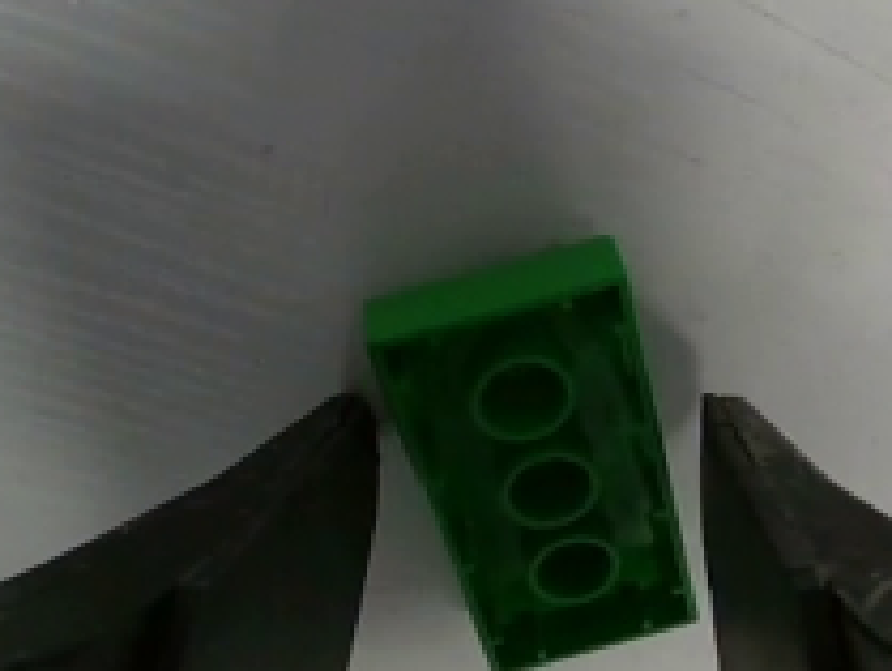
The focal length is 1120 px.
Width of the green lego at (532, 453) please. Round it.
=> 3 cm
